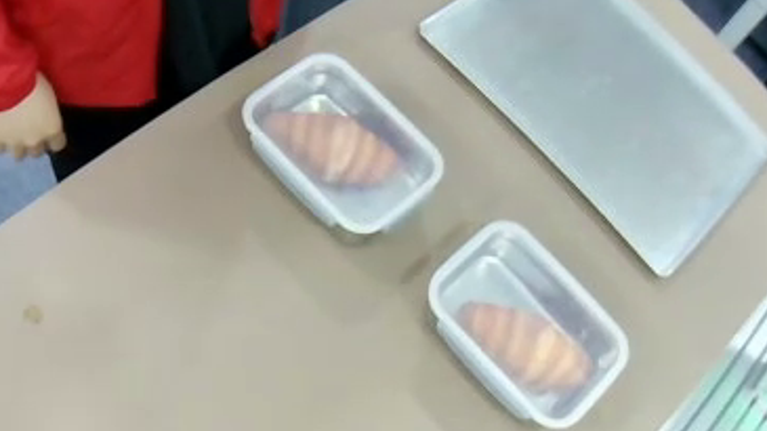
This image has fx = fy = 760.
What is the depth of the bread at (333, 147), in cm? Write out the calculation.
Real size ≈ 13.3 cm
Opposite edges: (280, 112), (385, 182)
Size in pixels = √((385 - 280)² + (182 - 112)²) = 126 px
Distance = focal length · real size / size in pixels = 760 · 13.3 / 126 = 80.2 cm
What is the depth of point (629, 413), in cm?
73.2
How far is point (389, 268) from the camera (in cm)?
76.0
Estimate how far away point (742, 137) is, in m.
0.856
